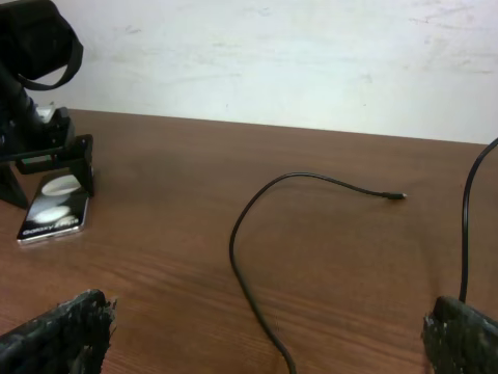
- How far ahead, along the approach direction, is the phone from the gripper fingers? Reply in plain English.
- Looking down the gripper's axis, the fingertips are behind the phone by 311 millimeters.
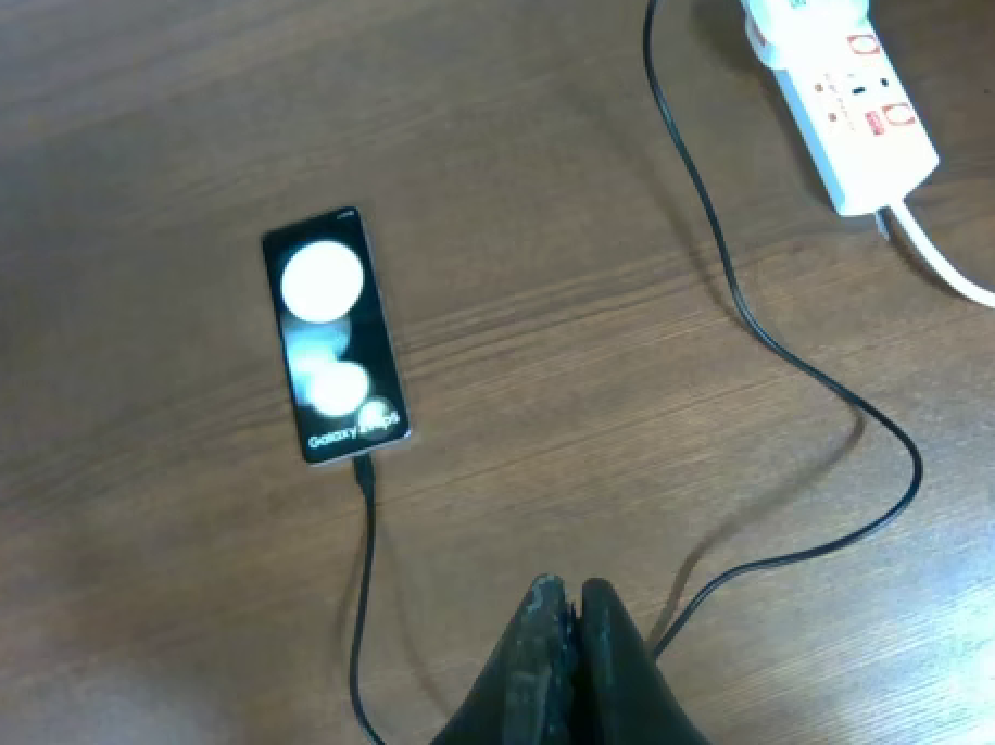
- How far ahead, along the approach direction, is the white adapter located at (813, 38) from the gripper fingers? Reply in plain English.
- Looking down the gripper's axis, the fingertips are behind the white adapter located at (813, 38) by 405 millimeters.
